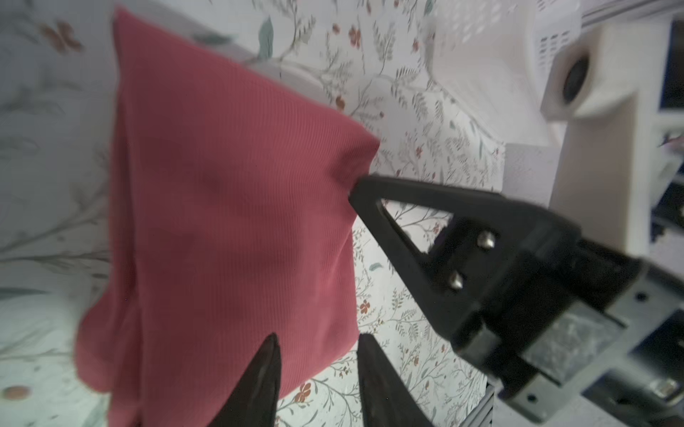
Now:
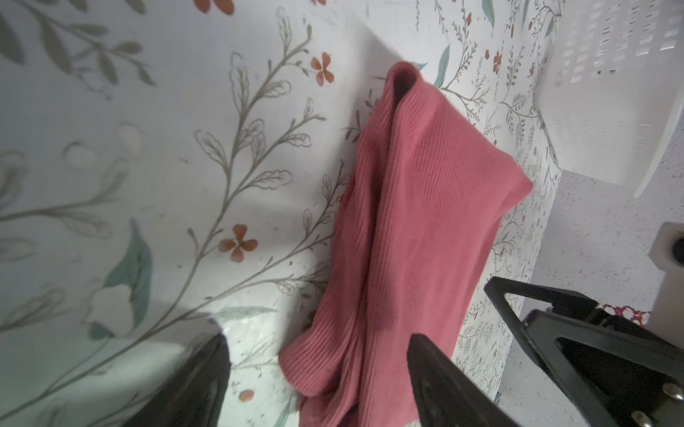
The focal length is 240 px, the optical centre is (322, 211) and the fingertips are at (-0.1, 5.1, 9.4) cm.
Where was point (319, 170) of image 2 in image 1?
[86, 139]
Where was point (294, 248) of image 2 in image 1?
[62, 222]
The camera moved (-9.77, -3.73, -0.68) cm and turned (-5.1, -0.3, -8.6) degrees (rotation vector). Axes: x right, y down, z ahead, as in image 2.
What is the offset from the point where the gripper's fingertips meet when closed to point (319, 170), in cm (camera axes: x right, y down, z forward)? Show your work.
In image 1: (86, 139)
Lens distortion: small
Without the rotation = (86, 139) rotated by (5.1, 0.3, 8.6) degrees = (95, 79)
Shift in x = 95 - 319 = -224 px
Pixels from centre = 95 - 322 = -227 px
Depth = (focal length · move right - pixels from centre · move ahead) / shift = (240 · (-9.77) - (-227) · (-0.68)) / (-224) = (-2344.8 - 154.36) / (-224) = -2499.16 / (-224) = 11.2 cm
Right of the camera = (x - centre x) · depth / focal length = (319 - 322) · 11.2 / 240 = -0.1 cm
Down from the camera = (y - centre y) · depth / focal length = (170 - 211) · 11.2 / 240 = -1.9 cm
From the fingertips = (right, down, depth) - fingertips = (-0.1, -1.9, 11.2) - (-0.1, 5.1, 9.4) = (0.0, -7.0, 1.8) cm
Would closing now pinch that exact spot? no
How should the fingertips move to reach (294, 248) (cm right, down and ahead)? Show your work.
In image 1: (62, 222)
Lens distortion: small
Without the rotation = (62, 222) rotated by (5.1, 0.3, 8.6) degrees = (66, 162)
Shift in x = 66 - 294 = -228 px
Pixels from centre = 66 - 322 = -256 px
Depth = (focal length · move right - pixels from centre · move ahead) / shift = (240 · (-9.77) - (-256) · (-0.68)) / (-228) = (-2344.8 - 174.08) / (-228) = -2518.88 / (-228) = 11.0 cm
Right of the camera = (x - centre x) · depth / focal length = (294 - 322) · 11.0 / 240 = -1.3 cm
Down from the camera = (y - centre y) · depth / focal length = (248 - 211) · 11.0 / 240 = 1.7 cm
From the fingertips = (right, down, depth) - fingertips = (-1.3, 1.7, 11.0) - (-0.1, 5.1, 9.4) = (-1.2, -3.4, 1.6) cm
Would closing now pinch that exact spot? no
